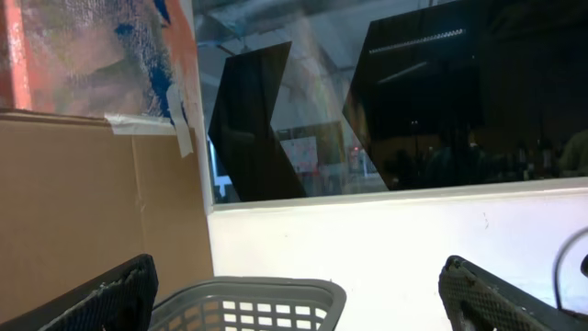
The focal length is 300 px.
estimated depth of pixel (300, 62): 77.9 centimeters
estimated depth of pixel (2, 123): 43.2 centimeters
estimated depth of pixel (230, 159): 86.8 centimeters
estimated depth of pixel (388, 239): 70.6 centimeters
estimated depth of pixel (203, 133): 87.1 centimeters
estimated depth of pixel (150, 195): 67.1 centimeters
